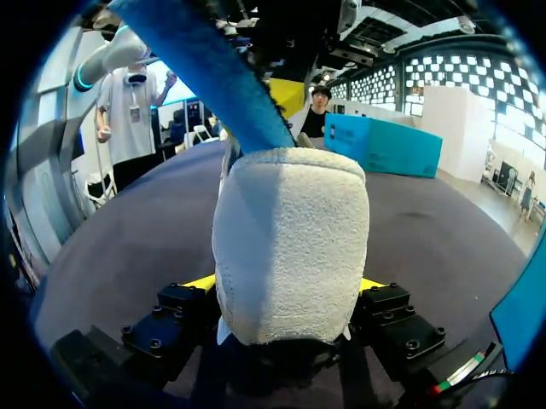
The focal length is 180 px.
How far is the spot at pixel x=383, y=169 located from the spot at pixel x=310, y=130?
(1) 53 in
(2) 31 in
(1) 53 in
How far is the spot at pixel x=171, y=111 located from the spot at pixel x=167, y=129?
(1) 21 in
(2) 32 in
(1) 21 in
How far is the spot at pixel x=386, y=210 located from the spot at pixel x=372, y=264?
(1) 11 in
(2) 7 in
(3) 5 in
(3) 5 in
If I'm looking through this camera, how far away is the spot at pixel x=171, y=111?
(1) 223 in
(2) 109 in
(2) 109 in
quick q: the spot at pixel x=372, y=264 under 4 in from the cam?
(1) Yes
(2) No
(2) No
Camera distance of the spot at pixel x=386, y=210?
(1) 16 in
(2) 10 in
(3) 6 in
(2) 10 in
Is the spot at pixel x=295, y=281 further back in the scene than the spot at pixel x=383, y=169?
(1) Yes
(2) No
(2) No
